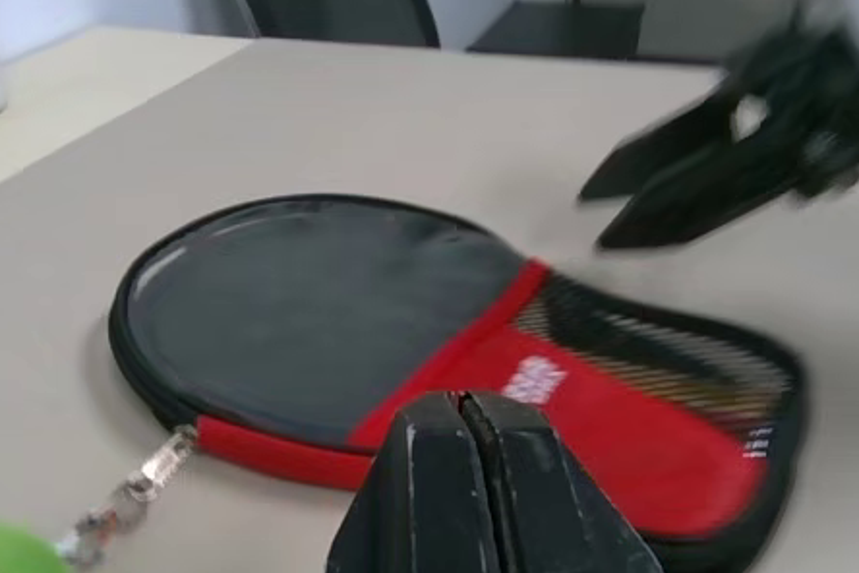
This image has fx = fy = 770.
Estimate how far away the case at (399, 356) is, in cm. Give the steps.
Physical span ≈ 27.8 cm
Edge pixels: (127, 273), (794, 478)
Span in pixels = √((794 - 127)² + (478 - 273)²) = 698 px
Depth = focal length × physical span / span in pixels = 770 × 27.8 / 698 = 30.7 cm
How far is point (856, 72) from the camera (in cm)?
25.3
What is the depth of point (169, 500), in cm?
25.7
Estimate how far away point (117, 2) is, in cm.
80.9
